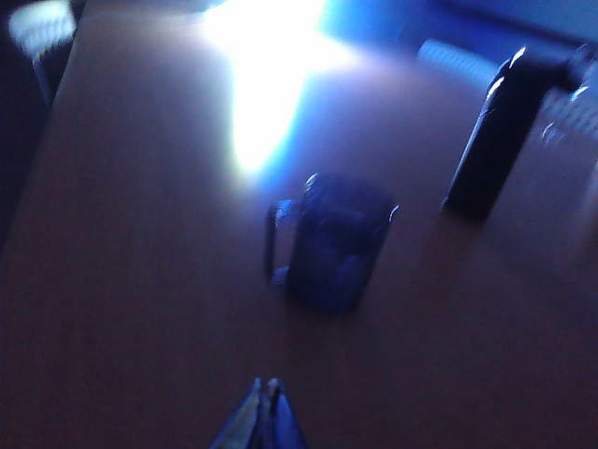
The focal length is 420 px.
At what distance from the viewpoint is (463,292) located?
0.435 m

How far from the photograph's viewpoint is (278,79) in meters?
0.963

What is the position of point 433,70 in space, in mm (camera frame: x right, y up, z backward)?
(431, 492, -1354)

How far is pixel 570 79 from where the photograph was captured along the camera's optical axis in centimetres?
48.6

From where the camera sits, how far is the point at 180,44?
1.071 m

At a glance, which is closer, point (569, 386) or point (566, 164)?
point (569, 386)

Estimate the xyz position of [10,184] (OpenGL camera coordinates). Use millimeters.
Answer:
(-292, 40, -435)

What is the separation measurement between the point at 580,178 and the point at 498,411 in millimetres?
633

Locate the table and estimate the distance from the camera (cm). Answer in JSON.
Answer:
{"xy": [140, 309], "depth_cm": 32.9}

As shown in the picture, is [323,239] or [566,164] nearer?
[323,239]

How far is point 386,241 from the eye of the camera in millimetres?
487

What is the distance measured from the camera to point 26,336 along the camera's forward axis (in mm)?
287

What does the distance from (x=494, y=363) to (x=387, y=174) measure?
0.354 m

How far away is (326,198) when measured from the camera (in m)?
0.360

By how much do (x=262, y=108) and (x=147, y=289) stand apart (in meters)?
0.519

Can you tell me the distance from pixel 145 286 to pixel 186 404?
0.115 m

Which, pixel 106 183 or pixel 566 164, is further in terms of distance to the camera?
pixel 566 164

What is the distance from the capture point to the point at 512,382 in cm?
34.3
